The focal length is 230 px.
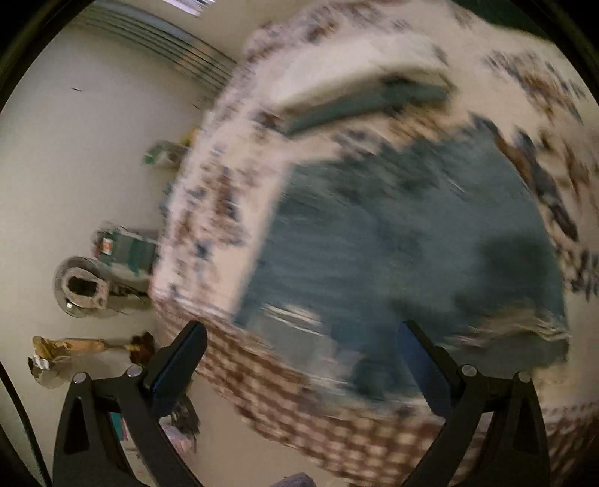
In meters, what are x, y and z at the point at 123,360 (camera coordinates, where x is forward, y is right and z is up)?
(1.420, -1.576, -0.939)

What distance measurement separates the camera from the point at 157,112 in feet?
4.941

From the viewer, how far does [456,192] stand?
0.250 metres

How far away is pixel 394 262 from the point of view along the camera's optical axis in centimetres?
28.6

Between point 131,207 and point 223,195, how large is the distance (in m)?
1.472

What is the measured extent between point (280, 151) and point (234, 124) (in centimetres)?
41.4

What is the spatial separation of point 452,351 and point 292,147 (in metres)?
0.493

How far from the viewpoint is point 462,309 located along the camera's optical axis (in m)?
0.216

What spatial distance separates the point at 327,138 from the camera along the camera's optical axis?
426 millimetres

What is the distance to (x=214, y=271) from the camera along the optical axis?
54.9 cm

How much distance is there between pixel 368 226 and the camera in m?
0.324

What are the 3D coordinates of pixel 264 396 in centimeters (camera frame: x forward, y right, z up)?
(35.4, -6.5, -25.6)

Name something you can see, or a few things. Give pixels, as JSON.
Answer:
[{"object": "round appliance", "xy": [81, 287]}]

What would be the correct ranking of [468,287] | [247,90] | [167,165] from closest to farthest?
[468,287]
[247,90]
[167,165]

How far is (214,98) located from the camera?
1.866 meters

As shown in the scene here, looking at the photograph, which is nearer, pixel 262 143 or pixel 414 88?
pixel 414 88

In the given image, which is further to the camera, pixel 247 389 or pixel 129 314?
pixel 129 314

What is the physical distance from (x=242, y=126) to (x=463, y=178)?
71.9 cm
